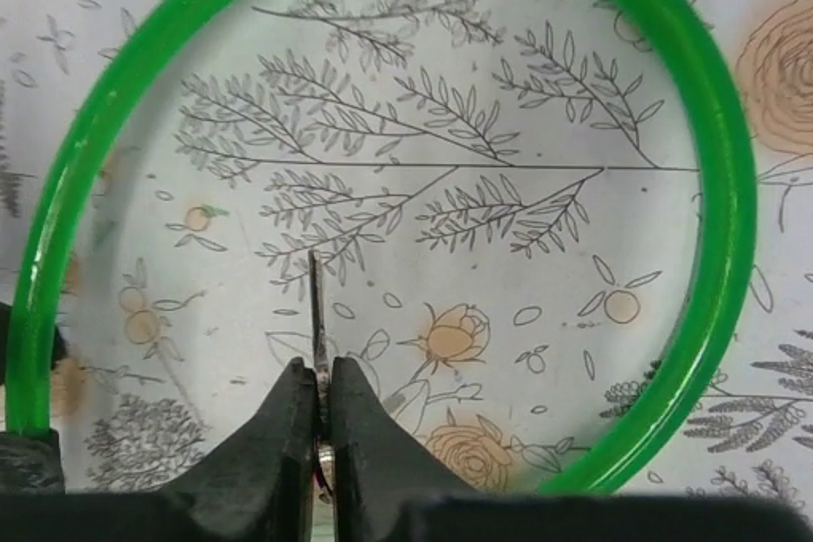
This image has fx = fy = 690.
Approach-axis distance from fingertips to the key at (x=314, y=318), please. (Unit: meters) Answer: Roughly 0.048 m.
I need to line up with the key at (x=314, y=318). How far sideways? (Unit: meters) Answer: Left 0.003 m.
